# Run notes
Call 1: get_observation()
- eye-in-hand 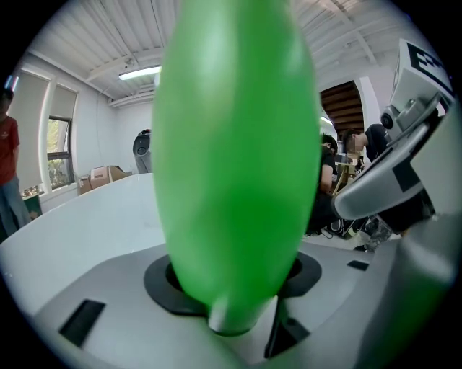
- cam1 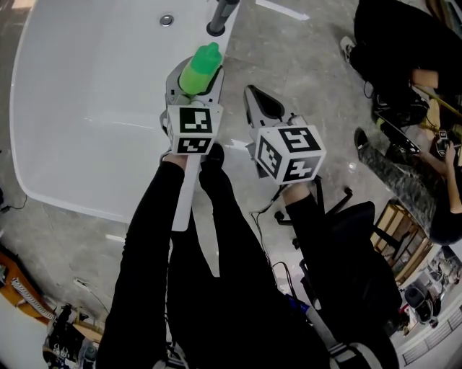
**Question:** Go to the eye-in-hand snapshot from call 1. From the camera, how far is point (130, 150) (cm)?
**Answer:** 239.4 cm.

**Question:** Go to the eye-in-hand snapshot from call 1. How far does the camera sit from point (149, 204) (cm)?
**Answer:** 79.0 cm.

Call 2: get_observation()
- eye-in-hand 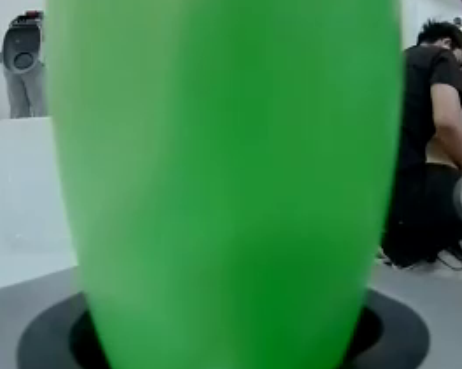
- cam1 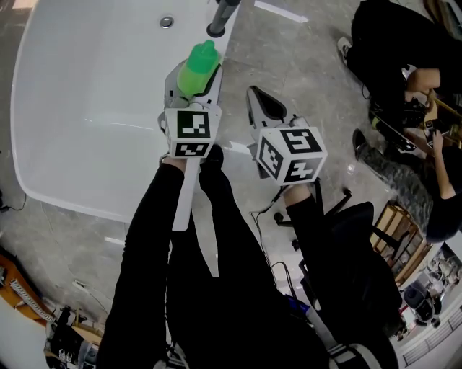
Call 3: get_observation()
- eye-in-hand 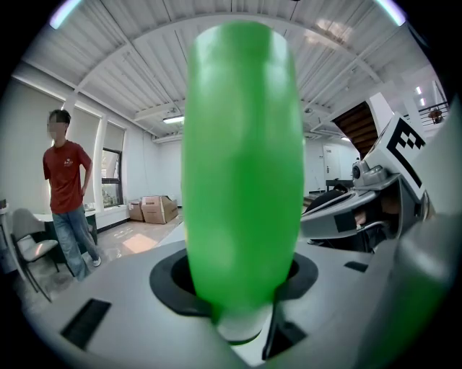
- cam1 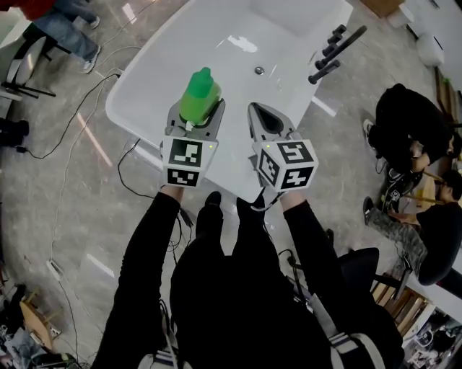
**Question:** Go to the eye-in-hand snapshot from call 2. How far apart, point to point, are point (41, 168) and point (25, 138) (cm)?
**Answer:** 12.5 cm.

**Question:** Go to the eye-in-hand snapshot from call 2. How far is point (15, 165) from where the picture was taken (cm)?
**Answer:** 76.5 cm.

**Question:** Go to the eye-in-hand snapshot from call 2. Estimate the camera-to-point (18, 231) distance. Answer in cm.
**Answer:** 77.1 cm.

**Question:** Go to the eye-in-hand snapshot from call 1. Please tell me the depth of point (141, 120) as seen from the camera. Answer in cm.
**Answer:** 230.7 cm.

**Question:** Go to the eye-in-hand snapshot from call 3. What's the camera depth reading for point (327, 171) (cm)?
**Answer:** 345.3 cm.

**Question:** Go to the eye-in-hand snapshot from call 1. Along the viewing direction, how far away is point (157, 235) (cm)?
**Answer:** 66.2 cm.

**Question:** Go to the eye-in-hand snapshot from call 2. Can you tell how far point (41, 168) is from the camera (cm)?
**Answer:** 79.9 cm.

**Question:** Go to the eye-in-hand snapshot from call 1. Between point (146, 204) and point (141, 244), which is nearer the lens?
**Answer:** Point (141, 244).

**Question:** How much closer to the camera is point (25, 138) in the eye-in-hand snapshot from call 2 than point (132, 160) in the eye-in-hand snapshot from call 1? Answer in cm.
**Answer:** 170.3 cm.

